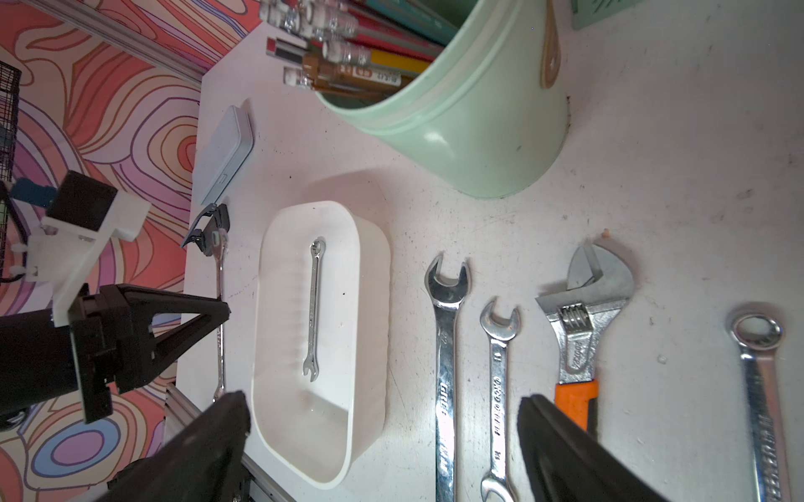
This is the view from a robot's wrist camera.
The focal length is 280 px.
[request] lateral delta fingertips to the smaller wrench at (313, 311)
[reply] left: 0.100 m
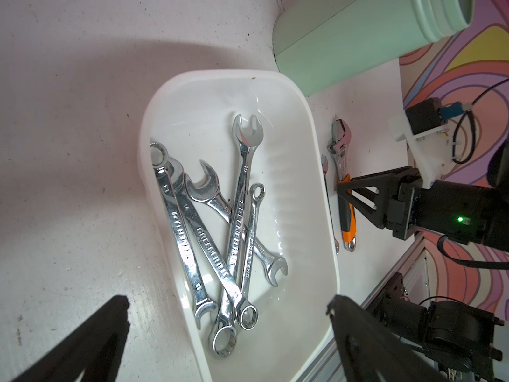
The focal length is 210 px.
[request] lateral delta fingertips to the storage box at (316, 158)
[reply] right: 0.087 m
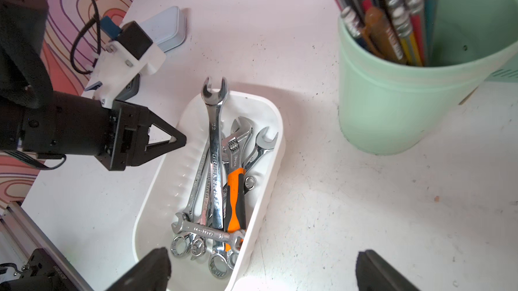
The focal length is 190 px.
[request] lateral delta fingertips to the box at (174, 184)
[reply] left: 0.148 m
